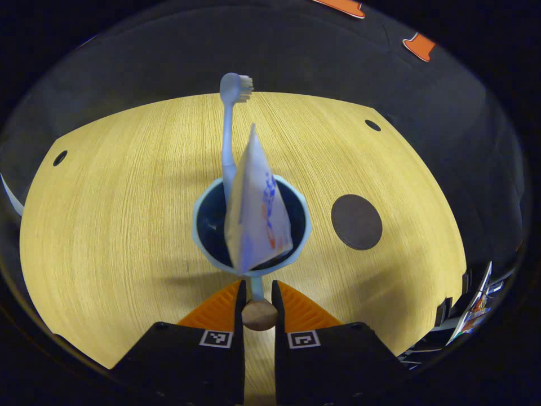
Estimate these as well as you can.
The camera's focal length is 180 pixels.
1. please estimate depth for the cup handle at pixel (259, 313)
0.096 metres
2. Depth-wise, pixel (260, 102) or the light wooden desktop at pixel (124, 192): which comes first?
the light wooden desktop at pixel (124, 192)
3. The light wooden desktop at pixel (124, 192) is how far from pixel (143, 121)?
0.218 metres
